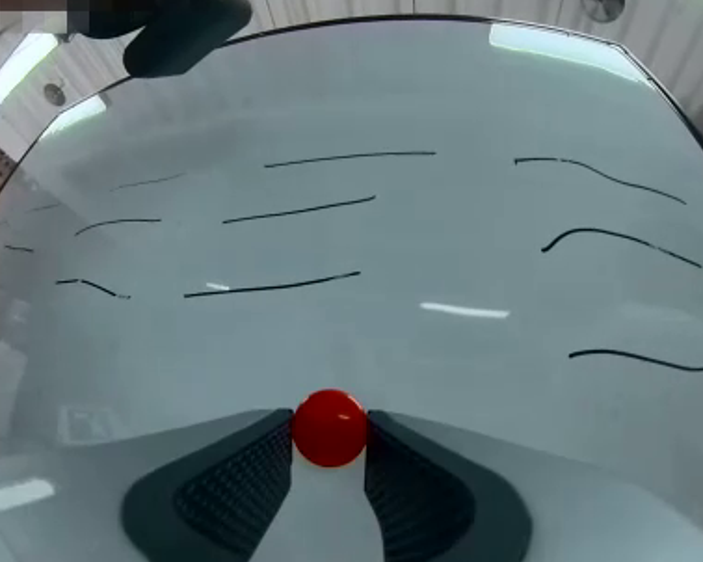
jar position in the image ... No jar visible.
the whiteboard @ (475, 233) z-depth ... 6 in.
